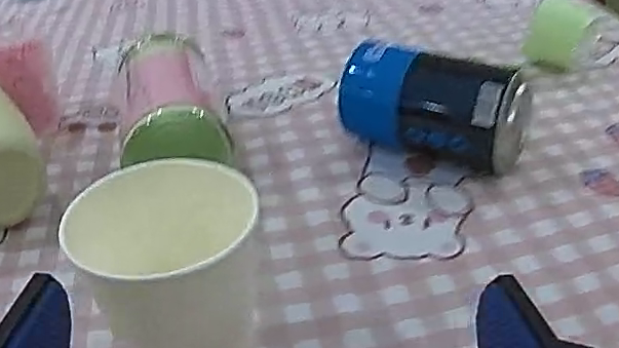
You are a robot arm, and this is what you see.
width of the can @ x=435, y=104? Reply in plain English.
Answer: To grasp the can @ x=435, y=104, the gripper must open about 5.9cm.
Measure the can @ x=435, y=104 for me, longest side. Reply in plain English.
Answer: Measured end to end, the can @ x=435, y=104 is approximately 11.9cm.
How far apart are the white paper cup @ x=161, y=238 and the green cup @ x=561, y=25 in real space, point to point? Reply in plain English.
Answer: The straight-line distance between the white paper cup @ x=161, y=238 and the green cup @ x=561, y=25 is 37.1cm.
